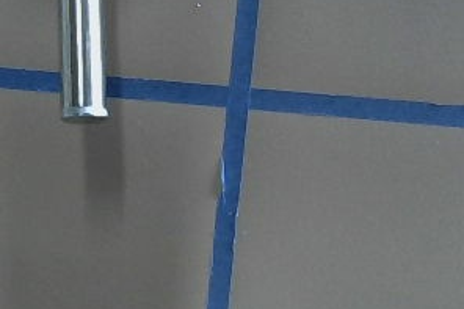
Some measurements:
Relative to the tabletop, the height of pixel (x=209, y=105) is 0 millimetres.
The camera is 336 millimetres above the tabletop.
